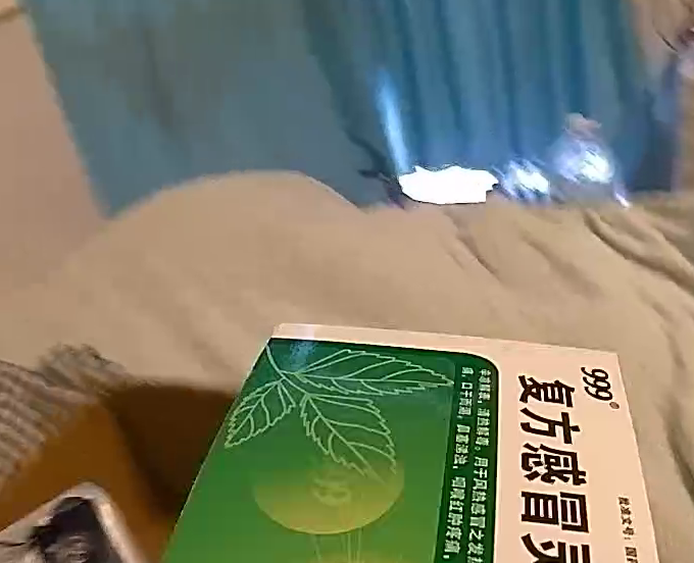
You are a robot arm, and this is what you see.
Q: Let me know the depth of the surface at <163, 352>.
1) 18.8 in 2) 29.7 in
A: 2
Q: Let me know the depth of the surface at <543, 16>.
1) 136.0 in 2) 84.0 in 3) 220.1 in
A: 2
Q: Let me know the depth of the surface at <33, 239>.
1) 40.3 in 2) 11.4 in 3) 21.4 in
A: 1
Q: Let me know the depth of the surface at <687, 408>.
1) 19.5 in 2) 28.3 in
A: 1
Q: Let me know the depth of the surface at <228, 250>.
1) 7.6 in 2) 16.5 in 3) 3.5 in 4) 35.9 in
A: 4
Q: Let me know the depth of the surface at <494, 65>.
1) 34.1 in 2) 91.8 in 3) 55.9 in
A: 2
